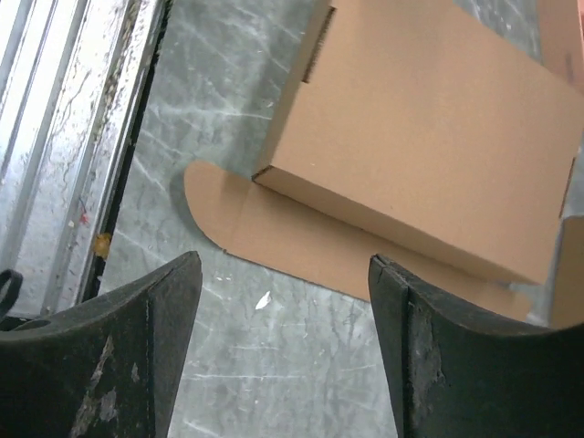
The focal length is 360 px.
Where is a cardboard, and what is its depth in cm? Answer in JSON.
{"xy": [422, 132], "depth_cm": 26.3}
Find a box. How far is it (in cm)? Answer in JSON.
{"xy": [560, 15], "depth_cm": 37.4}
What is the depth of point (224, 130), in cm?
27.8
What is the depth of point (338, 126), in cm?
24.1
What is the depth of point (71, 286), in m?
0.242
